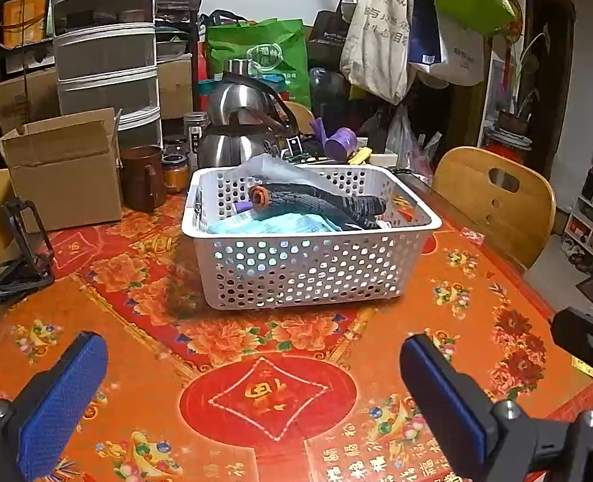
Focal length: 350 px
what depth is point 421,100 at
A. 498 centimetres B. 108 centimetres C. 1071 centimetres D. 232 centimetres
B.
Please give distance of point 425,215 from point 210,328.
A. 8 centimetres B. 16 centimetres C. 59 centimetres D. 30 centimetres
D.
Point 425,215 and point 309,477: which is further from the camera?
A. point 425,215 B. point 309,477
A.
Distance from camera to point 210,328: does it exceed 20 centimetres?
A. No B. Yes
B.
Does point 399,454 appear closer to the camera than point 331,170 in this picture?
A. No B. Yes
B.
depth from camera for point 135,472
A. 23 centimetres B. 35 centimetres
A.
